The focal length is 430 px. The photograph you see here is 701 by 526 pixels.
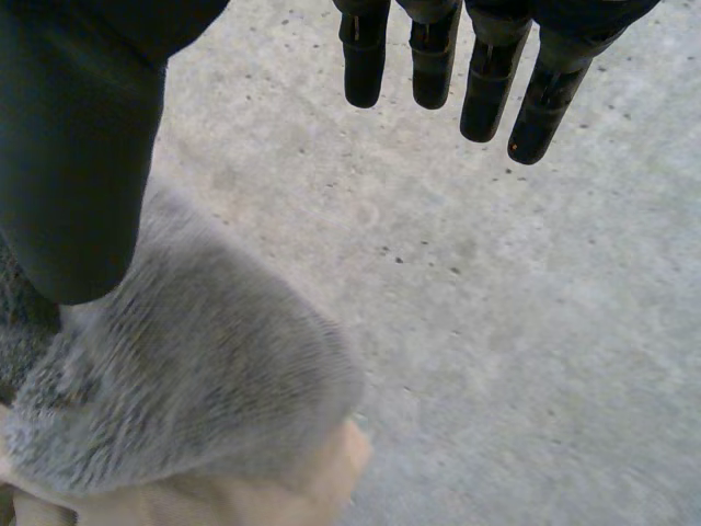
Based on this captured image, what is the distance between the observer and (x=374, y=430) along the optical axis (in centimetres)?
58.1

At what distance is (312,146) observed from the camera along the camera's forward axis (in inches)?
22.30

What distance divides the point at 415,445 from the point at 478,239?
0.29m

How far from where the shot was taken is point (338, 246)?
57.1 centimetres

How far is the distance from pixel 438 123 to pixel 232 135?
10.65 inches

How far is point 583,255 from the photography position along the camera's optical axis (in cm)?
55.0

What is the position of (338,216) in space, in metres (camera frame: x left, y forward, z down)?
(0.010, 0.569, -0.057)

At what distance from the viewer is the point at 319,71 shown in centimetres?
56.1

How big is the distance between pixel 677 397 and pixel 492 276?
0.28m

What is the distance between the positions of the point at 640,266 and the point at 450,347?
0.26 m

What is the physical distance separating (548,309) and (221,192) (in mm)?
456

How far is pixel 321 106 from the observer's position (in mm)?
563

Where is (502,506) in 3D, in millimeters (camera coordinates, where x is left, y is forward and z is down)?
(-209, 576, 333)

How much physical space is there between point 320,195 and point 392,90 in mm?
164

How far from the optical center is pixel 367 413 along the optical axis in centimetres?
58.0

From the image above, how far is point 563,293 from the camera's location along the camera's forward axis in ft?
1.82

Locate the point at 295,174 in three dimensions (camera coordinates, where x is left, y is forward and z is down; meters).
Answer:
(0.068, 0.570, -0.112)

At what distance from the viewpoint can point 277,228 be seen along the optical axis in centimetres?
57.5
